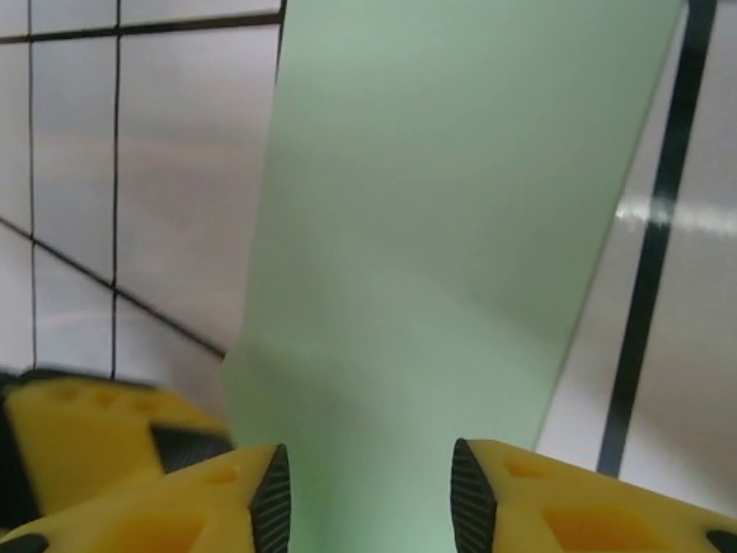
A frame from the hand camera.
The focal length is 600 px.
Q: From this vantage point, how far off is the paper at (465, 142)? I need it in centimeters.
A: 11.8 cm
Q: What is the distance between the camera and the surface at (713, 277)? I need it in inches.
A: 3.5 in
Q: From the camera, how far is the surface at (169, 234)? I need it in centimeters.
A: 20.4 cm
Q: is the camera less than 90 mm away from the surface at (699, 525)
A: yes
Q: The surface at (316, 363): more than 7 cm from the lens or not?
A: yes
